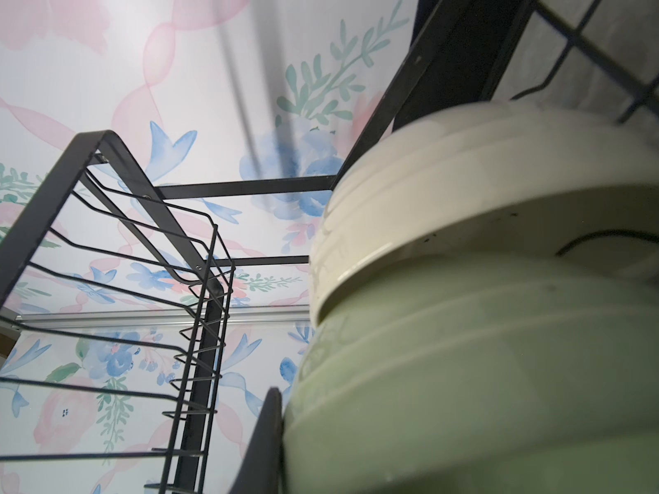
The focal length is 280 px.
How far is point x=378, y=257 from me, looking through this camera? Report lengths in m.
0.083

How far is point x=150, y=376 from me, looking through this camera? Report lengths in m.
0.601

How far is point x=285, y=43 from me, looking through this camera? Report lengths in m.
0.229

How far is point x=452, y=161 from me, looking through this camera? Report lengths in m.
0.082

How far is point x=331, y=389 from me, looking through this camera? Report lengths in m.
0.070

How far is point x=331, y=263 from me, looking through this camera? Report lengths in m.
0.096

